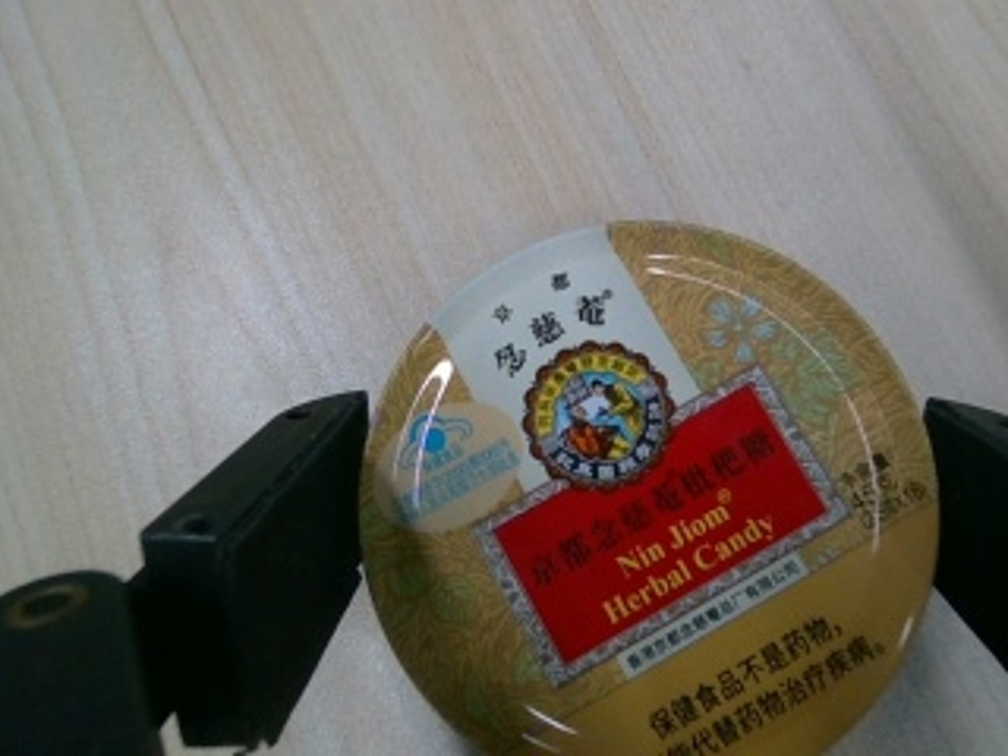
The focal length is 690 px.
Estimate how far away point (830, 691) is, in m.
0.08
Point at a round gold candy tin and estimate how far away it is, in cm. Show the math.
Location: (650, 492)
Opposite edges: (363, 488), (933, 488)
Apparent size = 933 - 363 = 570 px
True size ≈ 6.6 cm
Depth = focal length · true size / apparent size = 690 · 6.6 / 570 = 8.0 cm
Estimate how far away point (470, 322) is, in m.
0.09
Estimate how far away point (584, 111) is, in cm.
11.6
